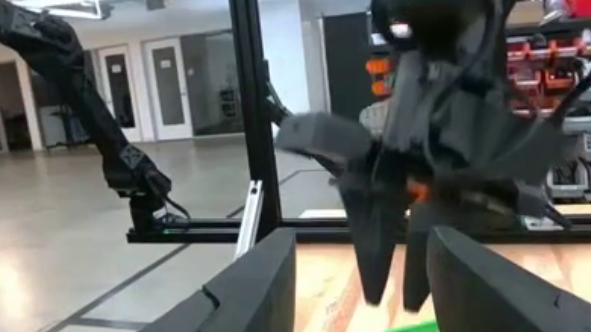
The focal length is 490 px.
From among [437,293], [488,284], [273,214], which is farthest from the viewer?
[273,214]

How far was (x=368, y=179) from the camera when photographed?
28.3cm

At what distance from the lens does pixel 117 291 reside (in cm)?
278.1

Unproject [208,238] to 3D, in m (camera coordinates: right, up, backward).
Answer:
(-0.151, -0.126, -0.864)

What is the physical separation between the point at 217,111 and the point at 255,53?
15.224 feet

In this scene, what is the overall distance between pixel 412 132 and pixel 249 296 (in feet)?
0.743

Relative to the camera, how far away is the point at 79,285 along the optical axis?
111.67 inches

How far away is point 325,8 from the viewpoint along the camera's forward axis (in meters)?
5.094

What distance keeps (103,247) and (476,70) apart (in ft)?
11.554

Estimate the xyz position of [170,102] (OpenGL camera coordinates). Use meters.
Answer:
(-1.337, 0.684, -5.338)

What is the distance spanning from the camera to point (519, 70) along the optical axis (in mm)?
2098

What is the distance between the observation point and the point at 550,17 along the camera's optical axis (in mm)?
1983

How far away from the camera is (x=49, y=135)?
540.4cm

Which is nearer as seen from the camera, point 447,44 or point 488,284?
point 488,284

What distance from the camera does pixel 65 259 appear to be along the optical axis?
10.746 feet

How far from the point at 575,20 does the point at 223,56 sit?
3.814m

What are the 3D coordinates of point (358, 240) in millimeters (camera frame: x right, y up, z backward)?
(39, -46, -304)

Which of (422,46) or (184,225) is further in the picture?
(184,225)

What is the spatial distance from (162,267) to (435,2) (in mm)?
3067

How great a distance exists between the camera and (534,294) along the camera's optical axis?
0.234ft

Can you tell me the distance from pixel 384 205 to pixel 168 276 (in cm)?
284.9

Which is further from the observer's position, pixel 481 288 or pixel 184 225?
pixel 184 225

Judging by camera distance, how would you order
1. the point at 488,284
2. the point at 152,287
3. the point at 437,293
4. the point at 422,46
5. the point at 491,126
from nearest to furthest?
1. the point at 488,284
2. the point at 437,293
3. the point at 491,126
4. the point at 422,46
5. the point at 152,287
